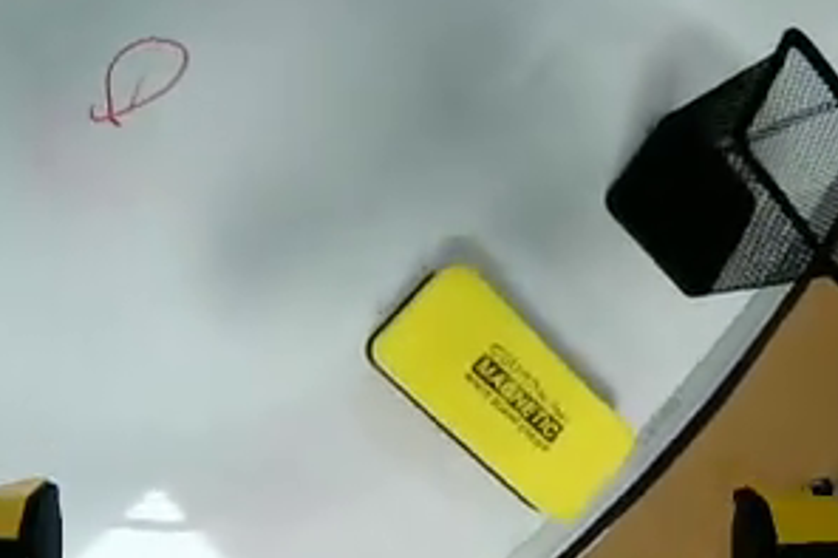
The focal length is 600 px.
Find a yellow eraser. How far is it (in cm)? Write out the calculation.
Position in the image: (454, 349)
Opposite edges: (459, 440), (551, 348)
Apparent span = sqrt((551 - 459)^2 + (440 - 348)^2) = 130 px
True span: about 4.9 cm
Depth = focal length * true span / apparent span = 600 * 4.9 / 130 = 22.6 cm
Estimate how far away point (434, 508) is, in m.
0.229
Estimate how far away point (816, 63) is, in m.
0.188
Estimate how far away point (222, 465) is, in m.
0.216
